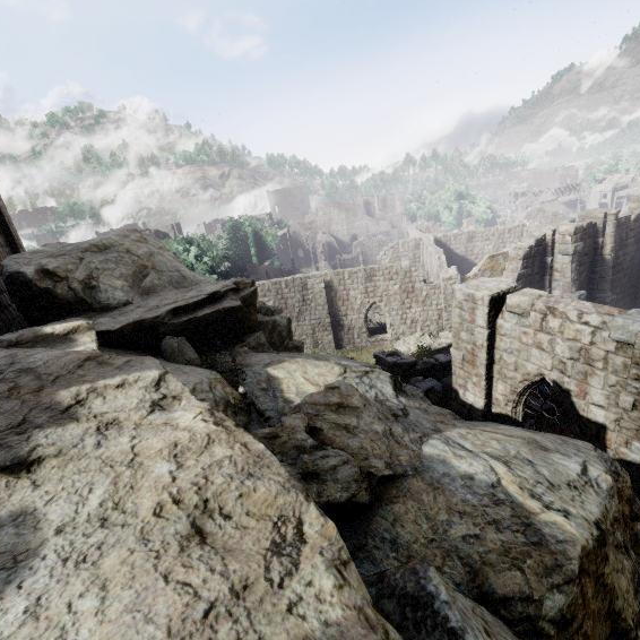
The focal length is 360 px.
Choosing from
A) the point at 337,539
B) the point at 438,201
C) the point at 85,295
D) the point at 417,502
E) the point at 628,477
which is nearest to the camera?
the point at 337,539

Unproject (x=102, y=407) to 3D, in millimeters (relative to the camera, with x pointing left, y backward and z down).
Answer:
(2154, -3555, 870)

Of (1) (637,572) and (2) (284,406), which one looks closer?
(1) (637,572)

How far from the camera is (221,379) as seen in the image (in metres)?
7.34

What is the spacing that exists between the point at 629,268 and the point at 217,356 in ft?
84.0

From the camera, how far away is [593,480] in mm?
4854

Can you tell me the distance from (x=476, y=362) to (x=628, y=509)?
18.1ft

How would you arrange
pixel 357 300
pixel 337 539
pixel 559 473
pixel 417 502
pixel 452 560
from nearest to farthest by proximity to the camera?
1. pixel 337 539
2. pixel 452 560
3. pixel 417 502
4. pixel 559 473
5. pixel 357 300

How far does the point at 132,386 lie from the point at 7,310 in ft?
38.1

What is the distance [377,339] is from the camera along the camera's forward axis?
2941 centimetres

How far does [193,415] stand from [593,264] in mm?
24271

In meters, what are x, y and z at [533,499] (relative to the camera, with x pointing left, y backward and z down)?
(-2.57, -4.35, 2.16)

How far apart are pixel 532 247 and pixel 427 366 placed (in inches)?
313

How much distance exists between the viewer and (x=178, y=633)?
1.59 meters

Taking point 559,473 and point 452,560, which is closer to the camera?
point 452,560

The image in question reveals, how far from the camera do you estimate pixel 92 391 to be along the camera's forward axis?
3746 mm

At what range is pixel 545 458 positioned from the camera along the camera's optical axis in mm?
5118

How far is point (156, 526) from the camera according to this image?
2214 millimetres

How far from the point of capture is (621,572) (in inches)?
179

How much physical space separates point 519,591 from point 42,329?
761cm

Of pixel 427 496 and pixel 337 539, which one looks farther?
pixel 427 496

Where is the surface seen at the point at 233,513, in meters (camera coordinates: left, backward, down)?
(0.57, -2.37, 1.28)

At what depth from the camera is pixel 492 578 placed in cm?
364
